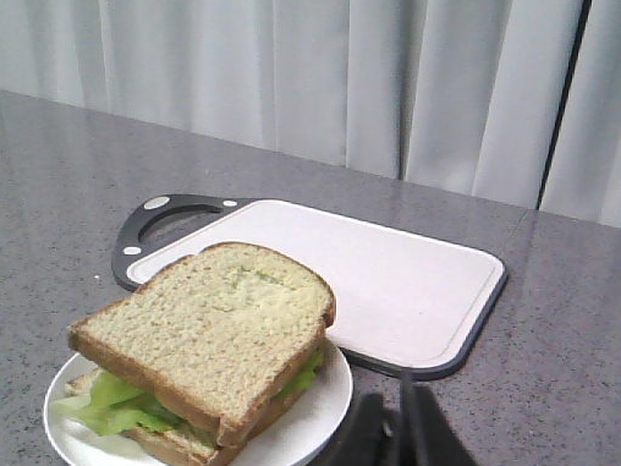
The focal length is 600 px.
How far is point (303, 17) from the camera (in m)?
0.80
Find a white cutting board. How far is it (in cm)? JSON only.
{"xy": [416, 295], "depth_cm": 54.4}
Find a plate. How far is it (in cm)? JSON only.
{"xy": [111, 462], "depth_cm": 34.4}
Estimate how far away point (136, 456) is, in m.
0.35
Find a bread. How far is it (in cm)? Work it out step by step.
Position in the image: (216, 332)
Opposite edges: (149, 280), (292, 376)
Apparent size = sqrt((292 - 149)^2 + (376 - 280)^2) = 172 px
Physical size ≈ 11.0 cm
Distance = focal length * physical size / apparent size = 600 * 11.0 / 172 = 38.4 cm
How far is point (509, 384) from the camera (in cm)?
45.0
